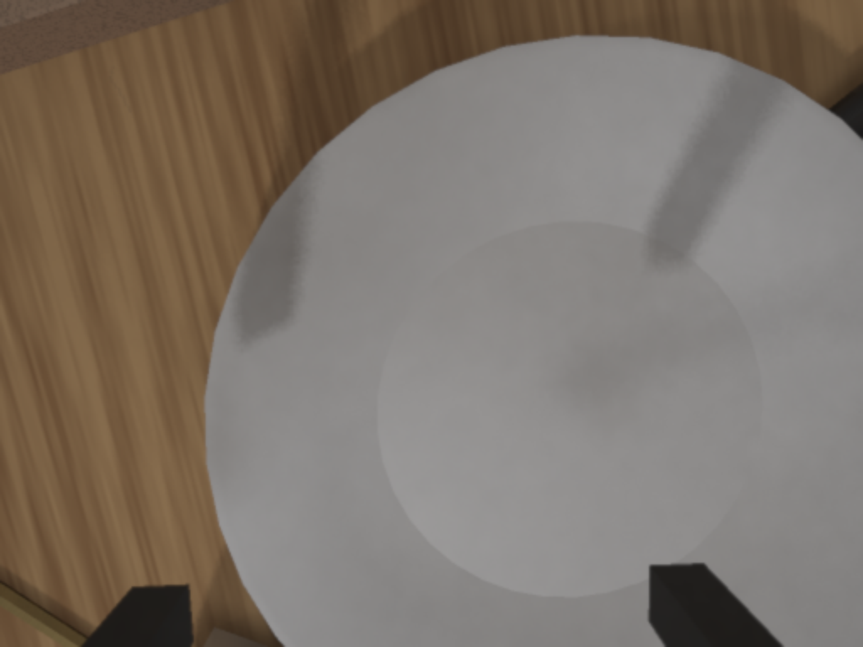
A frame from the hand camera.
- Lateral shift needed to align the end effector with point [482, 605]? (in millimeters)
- right 19 mm
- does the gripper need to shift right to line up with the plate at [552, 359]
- yes
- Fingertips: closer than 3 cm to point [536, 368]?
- no
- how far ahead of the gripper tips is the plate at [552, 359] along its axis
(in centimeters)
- roughly 5.8 cm
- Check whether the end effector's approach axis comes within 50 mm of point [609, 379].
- no
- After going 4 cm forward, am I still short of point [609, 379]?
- yes
